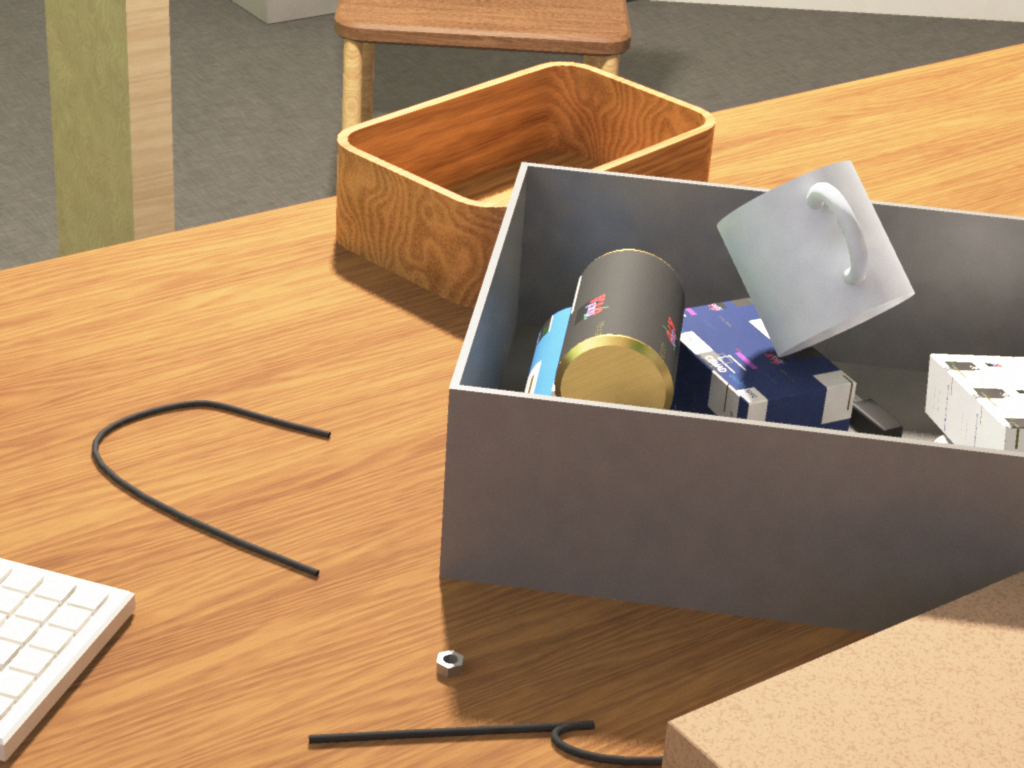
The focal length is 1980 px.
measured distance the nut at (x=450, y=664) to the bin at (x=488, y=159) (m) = 0.63
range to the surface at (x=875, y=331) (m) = 1.30
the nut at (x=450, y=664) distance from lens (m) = 1.01
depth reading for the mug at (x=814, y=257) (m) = 1.12
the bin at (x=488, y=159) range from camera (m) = 1.55
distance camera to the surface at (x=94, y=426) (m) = 1.20
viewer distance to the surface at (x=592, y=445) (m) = 1.03
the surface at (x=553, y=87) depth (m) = 1.57
